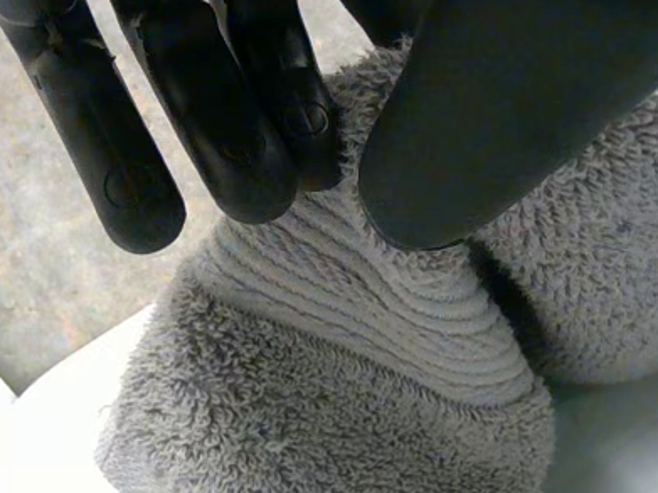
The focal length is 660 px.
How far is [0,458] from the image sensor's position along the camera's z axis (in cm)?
57.8

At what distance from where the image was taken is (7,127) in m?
0.668

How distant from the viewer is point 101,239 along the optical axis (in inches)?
28.06

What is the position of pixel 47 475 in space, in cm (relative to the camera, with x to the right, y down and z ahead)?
(-21.1, 17.2, 49.9)

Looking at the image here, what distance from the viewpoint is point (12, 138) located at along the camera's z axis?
672 mm

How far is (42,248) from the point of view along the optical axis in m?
0.705

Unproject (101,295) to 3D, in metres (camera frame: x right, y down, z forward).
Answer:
(-0.250, 0.053, 0.728)

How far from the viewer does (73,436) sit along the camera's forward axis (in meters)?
0.534

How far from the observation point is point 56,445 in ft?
1.762

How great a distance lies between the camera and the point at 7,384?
72.6cm

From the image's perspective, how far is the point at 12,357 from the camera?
0.728 meters

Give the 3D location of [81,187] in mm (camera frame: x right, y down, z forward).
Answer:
(-261, -62, 696)

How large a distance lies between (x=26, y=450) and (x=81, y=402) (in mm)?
57
